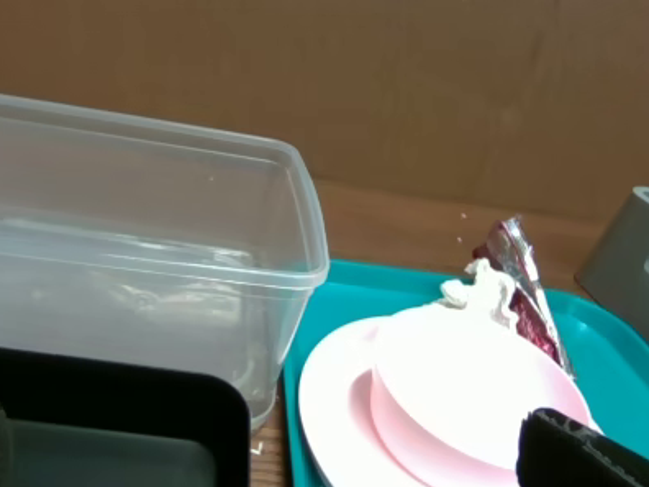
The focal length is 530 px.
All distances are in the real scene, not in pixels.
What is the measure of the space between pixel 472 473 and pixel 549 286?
1.064 feet

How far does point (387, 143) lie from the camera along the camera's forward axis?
0.621 metres

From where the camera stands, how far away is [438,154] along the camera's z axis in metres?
0.639

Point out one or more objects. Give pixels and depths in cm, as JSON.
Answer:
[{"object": "cardboard wall", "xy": [231, 43], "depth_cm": 54.1}, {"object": "plate", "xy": [338, 404], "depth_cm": 31.1}]

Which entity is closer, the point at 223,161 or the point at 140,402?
the point at 140,402

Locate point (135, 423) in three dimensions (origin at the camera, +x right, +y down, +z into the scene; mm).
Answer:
(-99, 94, 269)

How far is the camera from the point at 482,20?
567mm

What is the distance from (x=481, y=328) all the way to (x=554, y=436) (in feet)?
0.888

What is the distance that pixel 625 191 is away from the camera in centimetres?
70.2

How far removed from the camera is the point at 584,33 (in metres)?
0.590

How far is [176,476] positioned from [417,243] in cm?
35.5

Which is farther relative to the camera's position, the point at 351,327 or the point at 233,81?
the point at 233,81

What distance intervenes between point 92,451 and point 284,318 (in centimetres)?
11.8

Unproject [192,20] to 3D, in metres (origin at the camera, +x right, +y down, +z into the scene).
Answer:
(-0.133, -0.225, 0.523)

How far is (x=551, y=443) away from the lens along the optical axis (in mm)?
91

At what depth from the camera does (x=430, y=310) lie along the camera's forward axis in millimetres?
350

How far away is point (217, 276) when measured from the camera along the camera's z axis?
0.240m

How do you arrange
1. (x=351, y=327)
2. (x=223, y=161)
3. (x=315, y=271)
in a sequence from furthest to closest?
(x=223, y=161)
(x=351, y=327)
(x=315, y=271)
